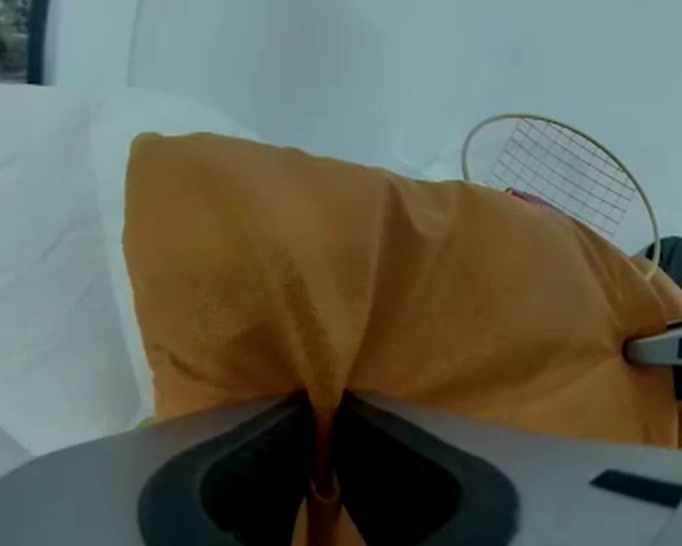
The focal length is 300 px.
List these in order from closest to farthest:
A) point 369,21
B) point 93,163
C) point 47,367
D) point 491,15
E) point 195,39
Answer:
point 47,367 < point 93,163 < point 195,39 < point 369,21 < point 491,15

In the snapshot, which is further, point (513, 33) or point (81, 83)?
point (513, 33)

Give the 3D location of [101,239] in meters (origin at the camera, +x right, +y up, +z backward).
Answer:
(-0.229, 0.028, -0.236)

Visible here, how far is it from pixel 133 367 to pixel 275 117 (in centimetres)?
49.5

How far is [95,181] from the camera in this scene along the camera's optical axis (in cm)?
22.5

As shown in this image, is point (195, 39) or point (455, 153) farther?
point (455, 153)

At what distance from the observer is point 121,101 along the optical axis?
239mm

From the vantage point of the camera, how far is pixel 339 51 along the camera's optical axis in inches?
20.70

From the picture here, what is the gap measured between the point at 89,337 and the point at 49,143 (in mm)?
187

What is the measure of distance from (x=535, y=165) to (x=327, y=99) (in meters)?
0.618

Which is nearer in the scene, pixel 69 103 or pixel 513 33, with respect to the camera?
pixel 69 103

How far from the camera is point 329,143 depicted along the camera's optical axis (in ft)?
2.337

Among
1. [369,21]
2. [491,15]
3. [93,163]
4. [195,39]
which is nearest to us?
[93,163]

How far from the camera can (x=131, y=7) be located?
0.228 meters

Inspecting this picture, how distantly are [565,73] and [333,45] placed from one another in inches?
29.46

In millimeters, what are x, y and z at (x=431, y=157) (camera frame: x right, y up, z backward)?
(317, 397, -978)

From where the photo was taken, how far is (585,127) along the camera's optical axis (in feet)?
2.376

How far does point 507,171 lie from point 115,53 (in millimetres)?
919

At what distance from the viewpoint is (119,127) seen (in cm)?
23.6

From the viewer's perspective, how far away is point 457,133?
0.927 m

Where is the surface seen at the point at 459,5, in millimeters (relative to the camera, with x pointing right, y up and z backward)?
(378, 799, -683)

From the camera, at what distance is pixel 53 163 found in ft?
0.634

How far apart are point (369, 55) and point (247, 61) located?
0.330m
